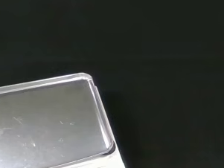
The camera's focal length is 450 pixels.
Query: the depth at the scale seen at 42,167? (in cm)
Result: 54.5
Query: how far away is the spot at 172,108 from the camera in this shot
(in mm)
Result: 707
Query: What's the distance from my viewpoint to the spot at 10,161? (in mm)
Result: 552
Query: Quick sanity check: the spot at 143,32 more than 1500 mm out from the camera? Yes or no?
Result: No
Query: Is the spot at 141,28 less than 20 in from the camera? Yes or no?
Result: No
